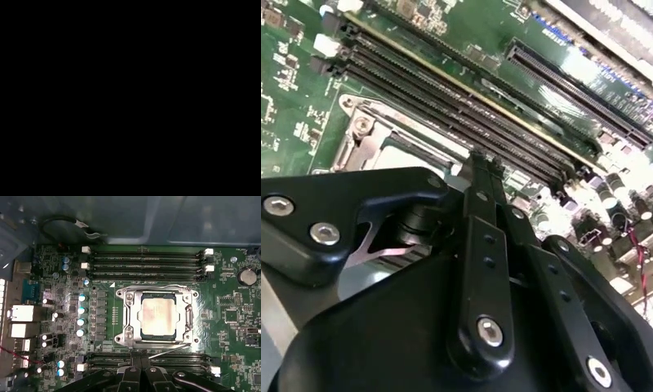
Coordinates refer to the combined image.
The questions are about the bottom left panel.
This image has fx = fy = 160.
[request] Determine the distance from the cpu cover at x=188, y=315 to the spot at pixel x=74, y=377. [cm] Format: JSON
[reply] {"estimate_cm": 15.4}
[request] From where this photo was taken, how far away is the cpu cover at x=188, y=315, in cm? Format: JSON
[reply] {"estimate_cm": 19.3}
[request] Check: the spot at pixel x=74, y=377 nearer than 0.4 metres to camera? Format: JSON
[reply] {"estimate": true}
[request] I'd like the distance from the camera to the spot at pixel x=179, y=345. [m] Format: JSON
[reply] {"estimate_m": 0.192}
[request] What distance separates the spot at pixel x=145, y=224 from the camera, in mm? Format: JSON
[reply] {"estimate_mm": 169}
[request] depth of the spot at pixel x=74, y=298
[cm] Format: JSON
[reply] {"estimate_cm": 20.0}
